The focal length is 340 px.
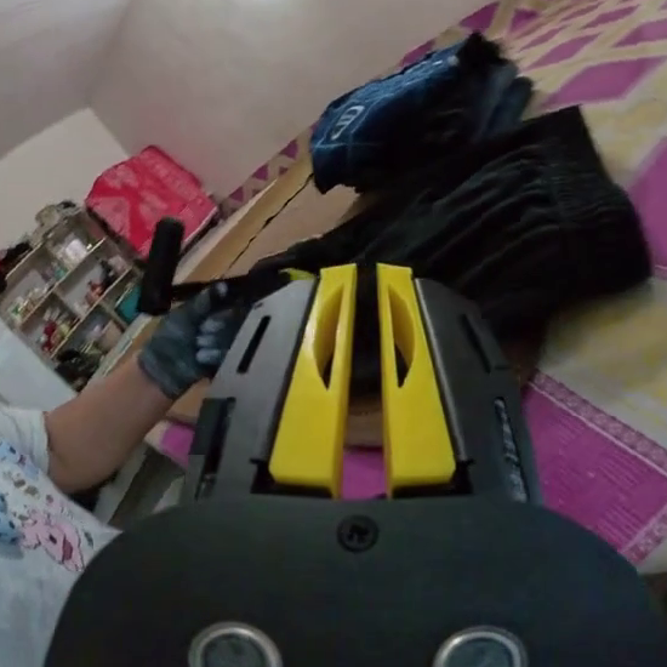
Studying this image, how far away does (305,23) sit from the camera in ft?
5.305

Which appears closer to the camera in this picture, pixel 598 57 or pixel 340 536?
pixel 340 536

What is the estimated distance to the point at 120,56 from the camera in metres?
2.161

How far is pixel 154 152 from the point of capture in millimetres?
2945

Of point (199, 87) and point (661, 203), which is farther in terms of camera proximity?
point (199, 87)

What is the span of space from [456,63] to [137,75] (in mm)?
3398

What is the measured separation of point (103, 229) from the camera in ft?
9.106

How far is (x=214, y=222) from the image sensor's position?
10.734ft

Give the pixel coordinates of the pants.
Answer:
(523, 224)

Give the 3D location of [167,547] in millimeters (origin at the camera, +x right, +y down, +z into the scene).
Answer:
(-28, 37, 50)

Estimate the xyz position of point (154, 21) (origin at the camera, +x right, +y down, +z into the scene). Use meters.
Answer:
(-1.577, -2.415, 1.823)

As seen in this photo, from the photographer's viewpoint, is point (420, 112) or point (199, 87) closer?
point (420, 112)

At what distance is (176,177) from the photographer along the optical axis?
3.012 m

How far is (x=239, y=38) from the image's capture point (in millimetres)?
1816

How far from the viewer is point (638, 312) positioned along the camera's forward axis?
163 mm

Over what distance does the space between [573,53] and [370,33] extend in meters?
1.637

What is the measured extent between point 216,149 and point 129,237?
3.674ft

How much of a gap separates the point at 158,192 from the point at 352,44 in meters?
2.254
